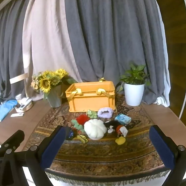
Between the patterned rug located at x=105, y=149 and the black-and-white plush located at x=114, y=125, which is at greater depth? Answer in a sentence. I think the black-and-white plush.
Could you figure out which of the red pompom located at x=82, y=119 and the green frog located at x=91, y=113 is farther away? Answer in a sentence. The green frog is farther.
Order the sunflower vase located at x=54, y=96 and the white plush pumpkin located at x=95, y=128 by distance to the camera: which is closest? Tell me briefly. the white plush pumpkin
